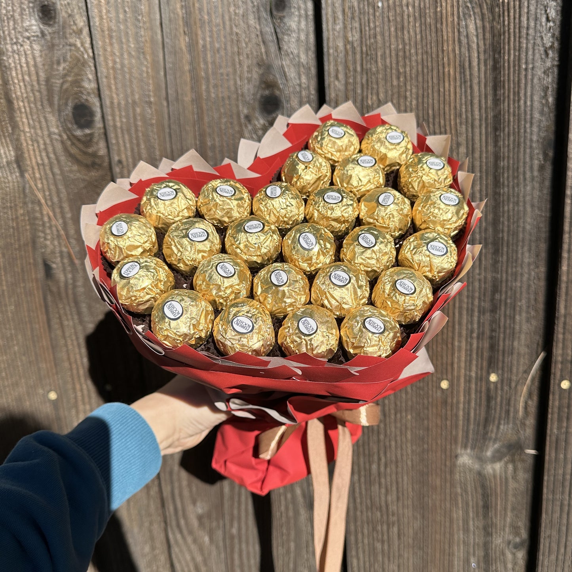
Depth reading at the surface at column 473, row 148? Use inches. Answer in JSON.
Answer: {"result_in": 14.5}
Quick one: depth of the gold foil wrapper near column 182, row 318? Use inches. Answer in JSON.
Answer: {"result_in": 10.8}
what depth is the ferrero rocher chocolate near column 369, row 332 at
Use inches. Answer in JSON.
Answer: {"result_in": 10.6}
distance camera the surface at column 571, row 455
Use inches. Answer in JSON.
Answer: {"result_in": 15.2}
